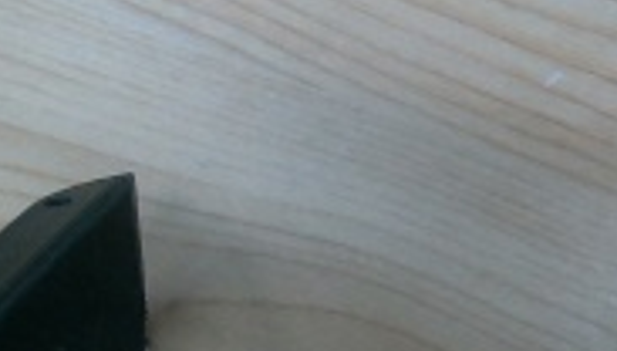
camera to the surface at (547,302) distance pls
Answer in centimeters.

10.2

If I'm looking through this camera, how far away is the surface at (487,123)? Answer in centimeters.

11.5

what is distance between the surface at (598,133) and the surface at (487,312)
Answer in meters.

0.035

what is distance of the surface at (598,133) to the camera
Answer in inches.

4.4

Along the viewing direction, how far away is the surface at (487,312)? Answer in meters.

0.102

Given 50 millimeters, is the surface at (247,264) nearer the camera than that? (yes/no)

No

